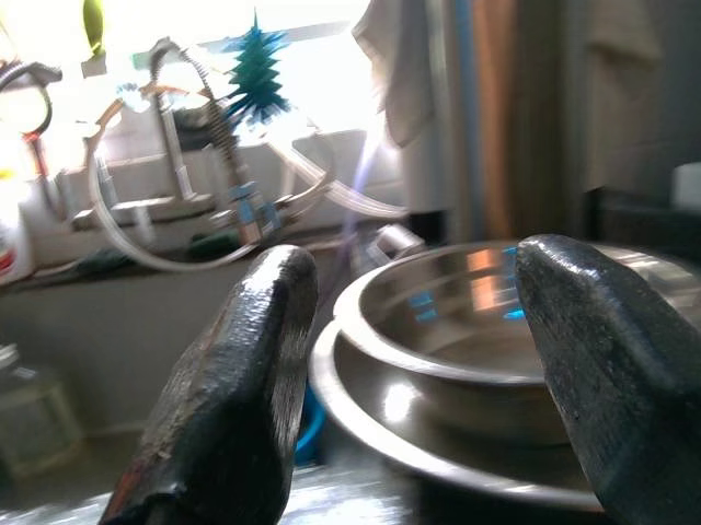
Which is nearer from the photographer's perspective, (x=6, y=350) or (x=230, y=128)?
(x=230, y=128)

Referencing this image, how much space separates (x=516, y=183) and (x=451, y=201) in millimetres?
52

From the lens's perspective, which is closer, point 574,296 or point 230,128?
point 574,296

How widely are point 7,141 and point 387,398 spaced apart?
65.9 cm

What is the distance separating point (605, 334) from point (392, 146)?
0.386 metres

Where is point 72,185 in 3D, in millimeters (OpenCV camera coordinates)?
(-352, -93, 554)

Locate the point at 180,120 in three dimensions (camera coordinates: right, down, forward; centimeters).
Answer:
(-21.1, -17.2, 54.5)

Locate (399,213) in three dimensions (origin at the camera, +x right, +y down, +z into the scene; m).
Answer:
(0.055, -0.050, 0.491)

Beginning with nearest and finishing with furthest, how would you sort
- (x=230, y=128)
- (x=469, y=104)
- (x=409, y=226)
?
(x=469, y=104) < (x=230, y=128) < (x=409, y=226)

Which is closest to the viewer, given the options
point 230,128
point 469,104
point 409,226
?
point 469,104

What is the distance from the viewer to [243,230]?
0.375 m

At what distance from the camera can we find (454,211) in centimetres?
35.3

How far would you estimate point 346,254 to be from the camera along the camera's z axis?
513 millimetres

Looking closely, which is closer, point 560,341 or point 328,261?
point 560,341

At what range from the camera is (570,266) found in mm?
77

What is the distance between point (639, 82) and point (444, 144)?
224mm

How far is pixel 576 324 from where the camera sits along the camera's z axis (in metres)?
0.072

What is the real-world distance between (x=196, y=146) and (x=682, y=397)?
22.70 inches

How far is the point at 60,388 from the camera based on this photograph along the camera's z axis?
1.826 ft

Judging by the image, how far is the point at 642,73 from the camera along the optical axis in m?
0.405

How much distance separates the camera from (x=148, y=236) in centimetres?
51.1

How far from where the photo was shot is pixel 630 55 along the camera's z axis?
1.291ft

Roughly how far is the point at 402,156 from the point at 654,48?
240mm
